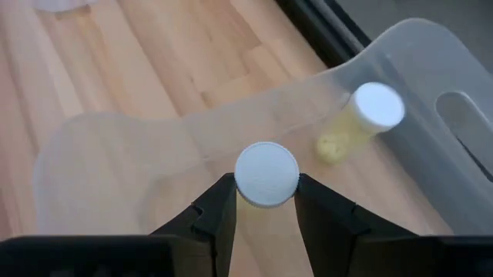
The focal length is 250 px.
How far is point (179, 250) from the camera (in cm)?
3.6
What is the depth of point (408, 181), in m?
0.18
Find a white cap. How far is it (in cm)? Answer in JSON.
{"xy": [266, 168], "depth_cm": 10.3}
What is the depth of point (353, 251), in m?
0.06
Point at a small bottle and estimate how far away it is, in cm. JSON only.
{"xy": [372, 112], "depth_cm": 12.5}
